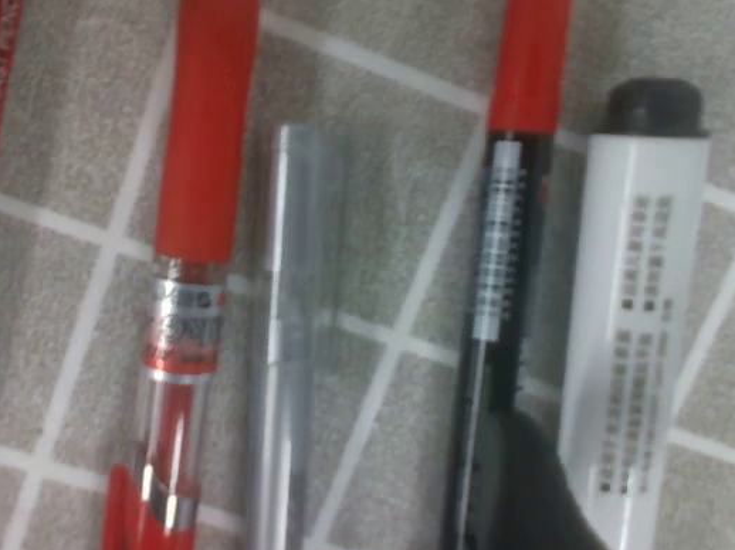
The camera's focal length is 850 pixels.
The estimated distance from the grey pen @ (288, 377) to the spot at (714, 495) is 7.7 cm.
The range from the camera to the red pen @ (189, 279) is 12.3 cm.
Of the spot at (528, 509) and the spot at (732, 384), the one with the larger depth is the spot at (732, 384).
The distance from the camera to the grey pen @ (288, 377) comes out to 12.9 cm.
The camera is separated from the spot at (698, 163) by 12.2 cm.
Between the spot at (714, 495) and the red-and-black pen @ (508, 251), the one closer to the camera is the red-and-black pen @ (508, 251).
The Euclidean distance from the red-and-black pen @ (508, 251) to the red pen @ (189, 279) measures 4.7 cm.
